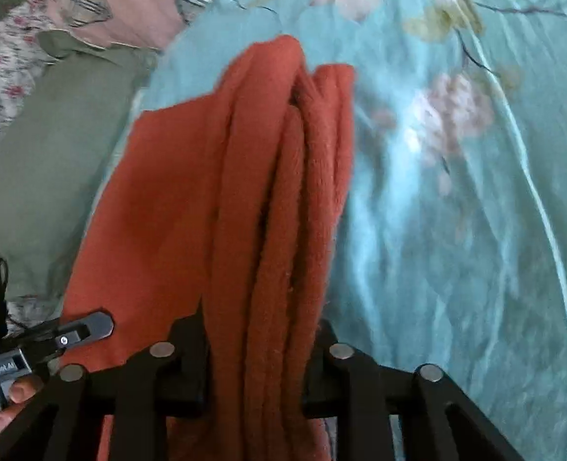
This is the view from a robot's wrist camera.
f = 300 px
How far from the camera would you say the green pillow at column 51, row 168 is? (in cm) Around 43.6 cm
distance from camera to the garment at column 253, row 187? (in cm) Around 9.0 cm
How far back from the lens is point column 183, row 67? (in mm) Around 352 mm
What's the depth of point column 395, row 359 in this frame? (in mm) Around 95 mm
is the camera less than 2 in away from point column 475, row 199 No
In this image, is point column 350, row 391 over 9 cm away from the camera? No
